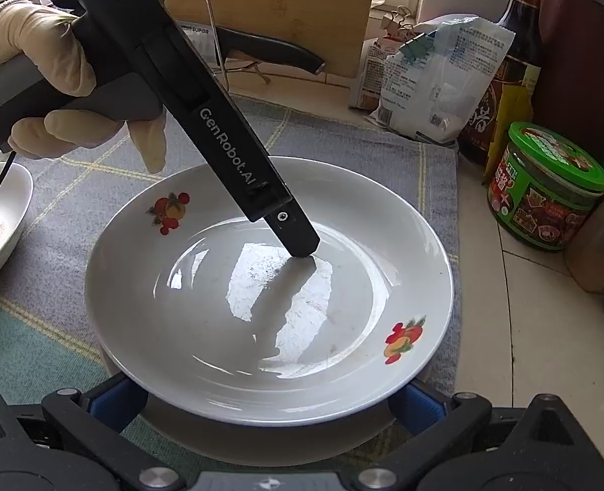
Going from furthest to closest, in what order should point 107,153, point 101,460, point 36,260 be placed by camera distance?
point 107,153, point 36,260, point 101,460

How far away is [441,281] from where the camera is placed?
15.1 cm

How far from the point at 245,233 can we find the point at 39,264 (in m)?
0.167

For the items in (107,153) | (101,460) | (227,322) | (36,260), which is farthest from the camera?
(107,153)

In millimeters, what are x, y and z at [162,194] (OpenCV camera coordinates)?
(-73, -28, 186)

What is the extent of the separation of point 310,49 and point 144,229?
11.78 inches

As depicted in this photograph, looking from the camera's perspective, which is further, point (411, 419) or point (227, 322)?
point (227, 322)

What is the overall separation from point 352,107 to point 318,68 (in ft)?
0.301

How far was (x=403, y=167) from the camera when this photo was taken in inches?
13.50

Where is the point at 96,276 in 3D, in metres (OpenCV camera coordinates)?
(-0.084, 0.011, 0.136)

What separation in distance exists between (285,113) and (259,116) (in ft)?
0.091

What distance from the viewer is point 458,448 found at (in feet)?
0.220

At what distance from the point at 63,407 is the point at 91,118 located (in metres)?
0.147

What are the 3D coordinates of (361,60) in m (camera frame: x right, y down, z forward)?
(0.072, -0.216, 0.391)

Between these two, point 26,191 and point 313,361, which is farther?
point 26,191

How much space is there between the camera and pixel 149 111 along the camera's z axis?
171 mm

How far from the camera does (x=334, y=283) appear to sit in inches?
7.02

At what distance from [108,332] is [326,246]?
11.7 cm

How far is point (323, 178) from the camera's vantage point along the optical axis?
0.212 metres

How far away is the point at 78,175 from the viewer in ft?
0.984

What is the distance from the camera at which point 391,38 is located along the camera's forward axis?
15.24 inches

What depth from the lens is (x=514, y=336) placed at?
8.86 inches

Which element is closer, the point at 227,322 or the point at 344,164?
the point at 227,322
